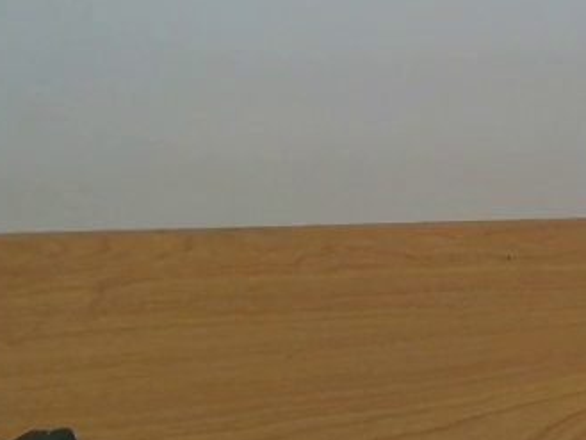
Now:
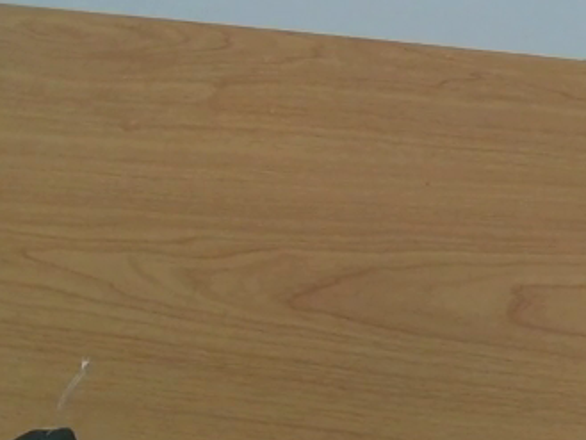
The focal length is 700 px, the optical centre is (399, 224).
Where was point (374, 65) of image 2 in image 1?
[239, 251]
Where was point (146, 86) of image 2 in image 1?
[30, 299]
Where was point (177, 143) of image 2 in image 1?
[60, 351]
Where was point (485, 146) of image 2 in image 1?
[339, 314]
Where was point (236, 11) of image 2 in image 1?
[110, 218]
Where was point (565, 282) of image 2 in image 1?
[414, 430]
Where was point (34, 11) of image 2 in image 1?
out of view
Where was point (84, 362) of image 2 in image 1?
out of view
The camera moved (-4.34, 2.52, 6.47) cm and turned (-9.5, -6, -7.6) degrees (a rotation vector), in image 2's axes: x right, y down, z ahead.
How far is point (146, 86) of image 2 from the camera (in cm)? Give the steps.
Same point in image 1: (30, 299)
Lens distortion: small
Without the rotation = (30, 299) rotated by (9.5, 6, 7.6) degrees = (120, 140)
Shift in y = 140 - 86 = 54 px
Pixels from centre = 140 - 224 = -84 px
Depth = (focal length · move down - pixels from centre · move ahead) / shift = (700 · 2.52 - (-84) · 6.47) / 54 = (1764 - (-543.48)) / 54 = 2307.48 / 54 = 42.7 cm
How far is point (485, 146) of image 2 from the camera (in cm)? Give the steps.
Same point in image 1: (339, 314)
Lens distortion: small
Without the rotation = (339, 314) rotated by (9.5, 6, 7.6) degrees = (409, 194)
Shift in x = 409 - 485 = -76 px
Pixels from centre = 409 - 399 = 10 px
Depth = (focal length · move right - pixels from centre · move ahead) / shift = (700 · (-4.34) - 10 · 6.47) / (-76) = (-3038 - 64.7) / (-76) = -3102.7 / (-76) = 40.8 cm
